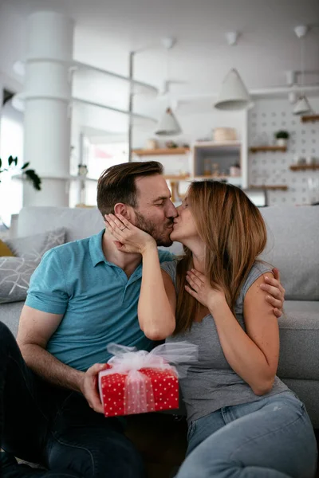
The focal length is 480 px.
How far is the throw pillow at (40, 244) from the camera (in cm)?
248.8
